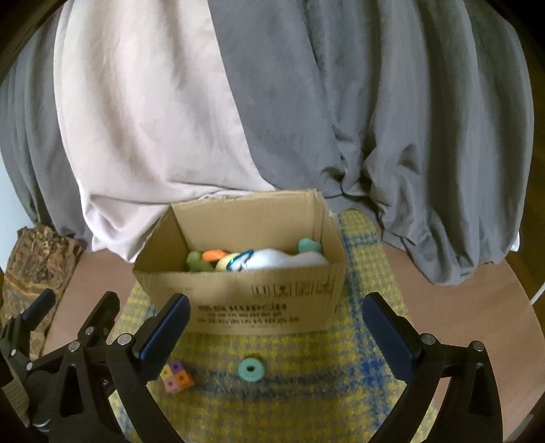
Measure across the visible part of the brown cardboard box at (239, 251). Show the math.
Real span ~ 20.1 cm
Endpoints: (236, 197), (244, 335)
Apparent span = sqrt((244 - 236)**2 + (335 - 197)**2) = 138 px
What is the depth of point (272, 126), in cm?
35.7
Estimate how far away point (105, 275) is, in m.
0.401
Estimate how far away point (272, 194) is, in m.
0.305
